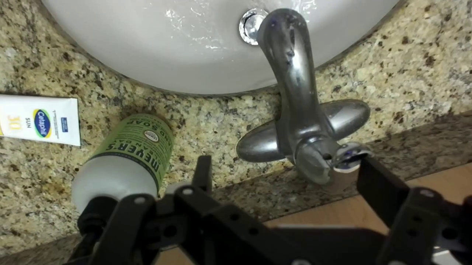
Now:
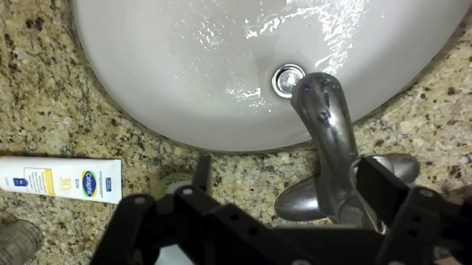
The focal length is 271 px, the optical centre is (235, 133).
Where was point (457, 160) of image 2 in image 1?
[402, 107]
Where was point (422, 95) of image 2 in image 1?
[380, 43]
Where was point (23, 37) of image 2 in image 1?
out of view
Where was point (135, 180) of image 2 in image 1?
[94, 121]
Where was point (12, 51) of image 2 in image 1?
out of view
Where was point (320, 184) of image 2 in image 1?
[280, 127]
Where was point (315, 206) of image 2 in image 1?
[275, 147]
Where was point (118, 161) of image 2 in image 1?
[74, 100]
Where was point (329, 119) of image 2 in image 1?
[293, 58]
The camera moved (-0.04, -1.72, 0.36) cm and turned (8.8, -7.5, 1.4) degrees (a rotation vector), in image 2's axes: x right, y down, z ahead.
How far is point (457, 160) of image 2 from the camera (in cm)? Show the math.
Same point in image 1: (402, 107)
Lens distortion: small
Without the rotation = (402, 107) rotated by (-8.8, 7.5, -1.4) degrees = (454, 143)
Parallax in y = 143 - 160 = -17 px
Pixels from centre = 143 - 133 = 10 px
Depth = (focal length × move down - pixels from centre × move ahead) / parallax = (271 × (-1.72) - 10 × 0.36) / (-17) = (-466.12 - 3.6) / (-17) = -469.72 / (-17) = 27.6 cm
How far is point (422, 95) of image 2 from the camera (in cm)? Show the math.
Same point in image 1: (380, 43)
Lens distortion: small
Without the rotation = (380, 43) rotated by (-8.8, 7.5, -1.4) degrees = (420, 78)
Parallax in y = 78 - 95 = -17 px
Pixels from centre = 78 - 133 = -55 px
Depth = (focal length × move down - pixels from centre × move ahead) / parallax = (271 × (-1.72) - (-55) × 0.36) / (-17) = (-466.12 - (-19.8)) / (-17) = -446.32 / (-17) = 26.3 cm
